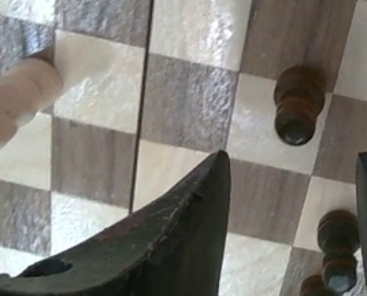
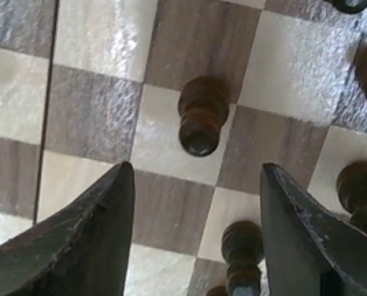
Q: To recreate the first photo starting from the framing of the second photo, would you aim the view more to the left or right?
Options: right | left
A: left
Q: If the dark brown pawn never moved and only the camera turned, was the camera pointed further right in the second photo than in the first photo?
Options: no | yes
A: yes
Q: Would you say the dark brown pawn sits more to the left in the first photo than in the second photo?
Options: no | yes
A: no
